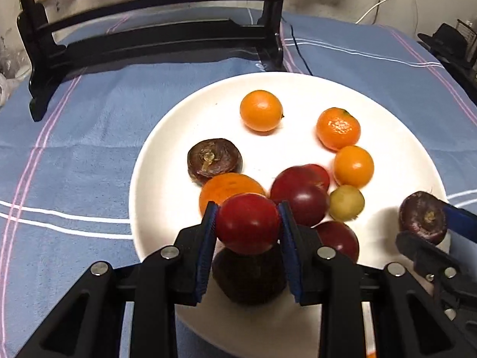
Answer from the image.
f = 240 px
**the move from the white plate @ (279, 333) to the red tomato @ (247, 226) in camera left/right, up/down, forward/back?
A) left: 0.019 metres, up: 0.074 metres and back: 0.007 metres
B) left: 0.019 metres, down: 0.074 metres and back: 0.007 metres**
A

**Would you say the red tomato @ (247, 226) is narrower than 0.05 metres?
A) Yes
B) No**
A

